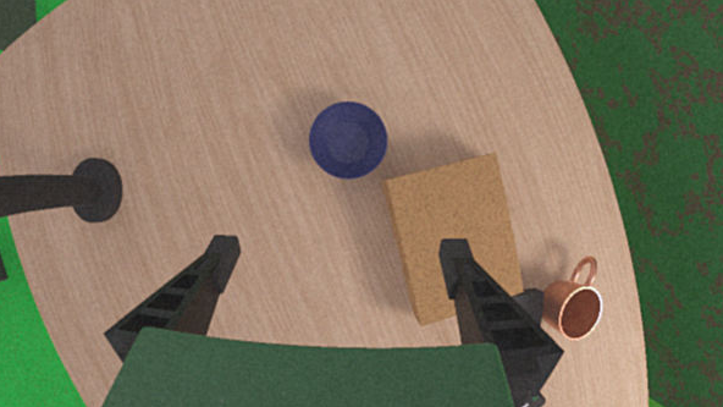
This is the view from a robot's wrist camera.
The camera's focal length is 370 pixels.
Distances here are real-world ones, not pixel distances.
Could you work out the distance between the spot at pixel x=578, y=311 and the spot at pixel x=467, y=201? 25.8 cm
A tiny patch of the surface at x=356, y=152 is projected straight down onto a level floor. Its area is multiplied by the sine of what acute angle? 89 deg
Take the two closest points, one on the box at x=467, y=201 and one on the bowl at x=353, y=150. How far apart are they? 1.7 cm
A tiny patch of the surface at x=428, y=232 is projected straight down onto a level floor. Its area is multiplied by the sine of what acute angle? 90 deg
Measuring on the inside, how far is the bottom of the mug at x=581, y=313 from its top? 5.5 cm
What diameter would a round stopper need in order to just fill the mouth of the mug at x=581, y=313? 7.1 cm
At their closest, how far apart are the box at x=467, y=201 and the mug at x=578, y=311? 5.7 cm
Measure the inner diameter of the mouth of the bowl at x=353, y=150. 8.8 cm
